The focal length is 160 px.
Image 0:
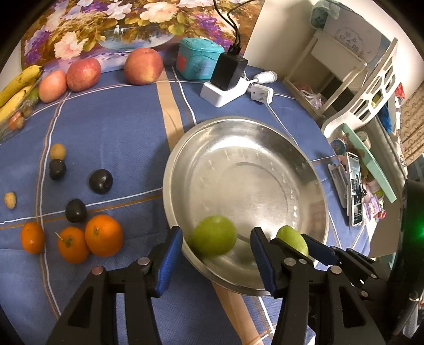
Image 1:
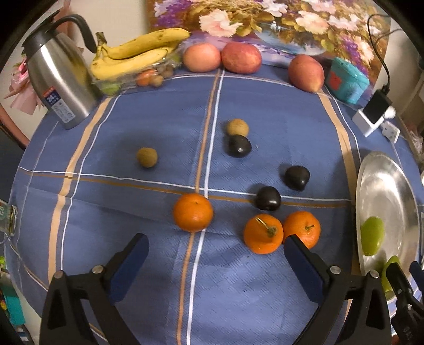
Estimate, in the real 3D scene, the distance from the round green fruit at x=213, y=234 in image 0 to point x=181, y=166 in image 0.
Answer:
About 8.1 centimeters, straight-line.
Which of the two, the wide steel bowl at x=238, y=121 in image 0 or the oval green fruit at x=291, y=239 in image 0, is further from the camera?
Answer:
Probably the wide steel bowl.
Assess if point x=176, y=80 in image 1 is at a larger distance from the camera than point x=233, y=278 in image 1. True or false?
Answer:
True
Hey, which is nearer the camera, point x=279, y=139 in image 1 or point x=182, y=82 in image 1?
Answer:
It's point x=279, y=139 in image 1.
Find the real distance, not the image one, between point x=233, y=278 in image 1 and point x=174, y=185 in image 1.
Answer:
Roughly 11.5 centimeters in a straight line.
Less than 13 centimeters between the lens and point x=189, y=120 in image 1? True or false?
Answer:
False
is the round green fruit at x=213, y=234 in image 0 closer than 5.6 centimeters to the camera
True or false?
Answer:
False
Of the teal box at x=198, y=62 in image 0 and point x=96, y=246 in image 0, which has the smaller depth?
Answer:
Point x=96, y=246 in image 0, by the look of it.
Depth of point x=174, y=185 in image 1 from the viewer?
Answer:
It's roughly 17.6 centimeters from the lens.
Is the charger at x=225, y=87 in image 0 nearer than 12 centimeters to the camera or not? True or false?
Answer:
False
